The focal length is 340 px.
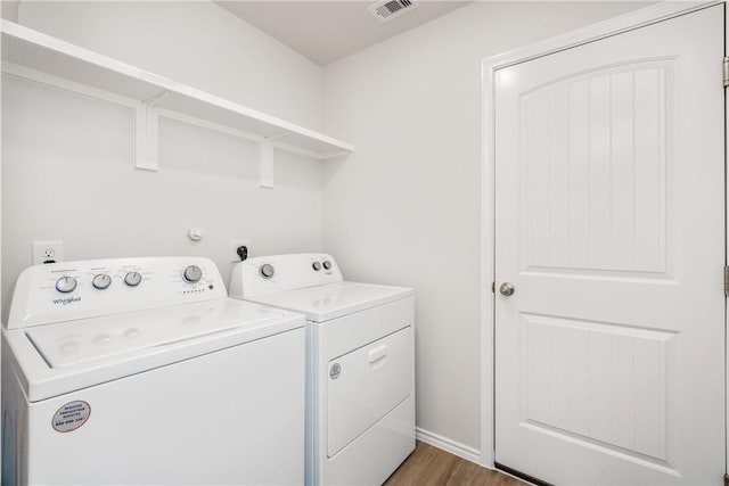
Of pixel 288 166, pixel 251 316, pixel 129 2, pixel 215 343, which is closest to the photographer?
pixel 215 343

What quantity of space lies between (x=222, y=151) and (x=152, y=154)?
361mm

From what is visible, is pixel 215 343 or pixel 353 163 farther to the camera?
pixel 353 163

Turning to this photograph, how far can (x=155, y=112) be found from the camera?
4.98ft

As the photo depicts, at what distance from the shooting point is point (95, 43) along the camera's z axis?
4.50 ft

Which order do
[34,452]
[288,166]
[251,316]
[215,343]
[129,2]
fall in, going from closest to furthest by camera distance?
[34,452], [215,343], [251,316], [129,2], [288,166]

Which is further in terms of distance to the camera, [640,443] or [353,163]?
[353,163]

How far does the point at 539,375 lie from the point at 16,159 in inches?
89.3

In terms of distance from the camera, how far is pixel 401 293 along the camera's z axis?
1704mm

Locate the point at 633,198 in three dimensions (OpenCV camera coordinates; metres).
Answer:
(1.08, -0.18, 1.35)

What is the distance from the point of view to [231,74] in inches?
72.9

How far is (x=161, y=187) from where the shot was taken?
1564 mm

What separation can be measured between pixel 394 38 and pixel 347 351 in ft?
5.95

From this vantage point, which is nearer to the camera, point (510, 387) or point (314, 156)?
point (510, 387)

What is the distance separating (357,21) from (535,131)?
1149 mm

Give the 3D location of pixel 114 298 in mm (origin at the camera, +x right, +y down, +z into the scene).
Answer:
(-889, 198, 1203)

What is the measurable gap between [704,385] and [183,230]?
2.24 metres

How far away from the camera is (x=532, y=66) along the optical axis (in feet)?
5.16

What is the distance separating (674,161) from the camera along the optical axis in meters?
1.27

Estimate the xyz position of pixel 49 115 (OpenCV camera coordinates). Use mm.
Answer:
(-1184, -480, 1272)

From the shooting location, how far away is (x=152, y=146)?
4.98 feet

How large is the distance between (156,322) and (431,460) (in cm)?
149

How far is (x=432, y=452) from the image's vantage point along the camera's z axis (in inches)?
71.7
